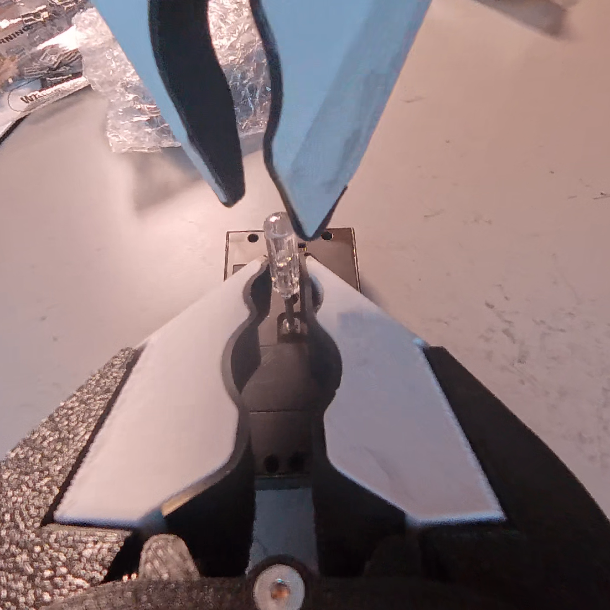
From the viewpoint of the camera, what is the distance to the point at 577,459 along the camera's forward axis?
171mm

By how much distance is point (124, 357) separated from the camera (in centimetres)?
9.3

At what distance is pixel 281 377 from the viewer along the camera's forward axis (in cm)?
16.7

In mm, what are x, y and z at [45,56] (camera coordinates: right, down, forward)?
(-164, -156, 278)

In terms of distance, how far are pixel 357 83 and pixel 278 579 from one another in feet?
0.232

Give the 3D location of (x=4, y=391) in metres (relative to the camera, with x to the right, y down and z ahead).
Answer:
(-0.126, 0.036, 0.182)

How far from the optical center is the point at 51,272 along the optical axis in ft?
0.700

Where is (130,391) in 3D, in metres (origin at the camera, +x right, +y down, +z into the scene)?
(-0.034, 0.017, 0.084)

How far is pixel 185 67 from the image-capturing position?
87 millimetres

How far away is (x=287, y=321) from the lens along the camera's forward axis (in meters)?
0.169

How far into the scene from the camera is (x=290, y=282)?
141mm

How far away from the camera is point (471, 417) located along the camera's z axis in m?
0.081

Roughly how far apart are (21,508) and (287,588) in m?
0.041

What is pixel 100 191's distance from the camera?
24.0 centimetres
